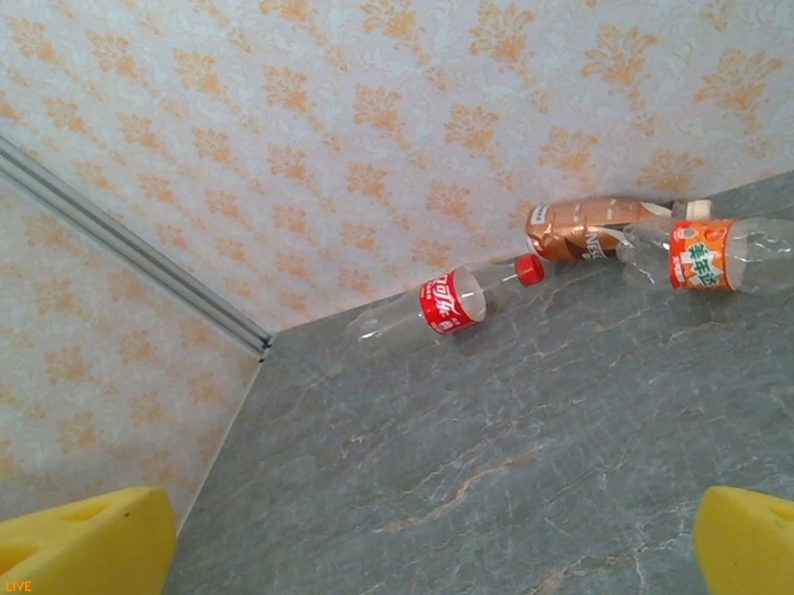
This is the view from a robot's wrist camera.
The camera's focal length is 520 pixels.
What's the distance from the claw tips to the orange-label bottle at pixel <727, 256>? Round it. 0.36 m
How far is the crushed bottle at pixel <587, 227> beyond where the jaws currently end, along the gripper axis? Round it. 0.40 m
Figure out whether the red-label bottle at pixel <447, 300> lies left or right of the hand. Right
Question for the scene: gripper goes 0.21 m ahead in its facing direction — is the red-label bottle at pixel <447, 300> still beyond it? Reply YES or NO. YES
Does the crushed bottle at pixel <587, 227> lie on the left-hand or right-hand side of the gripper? Right
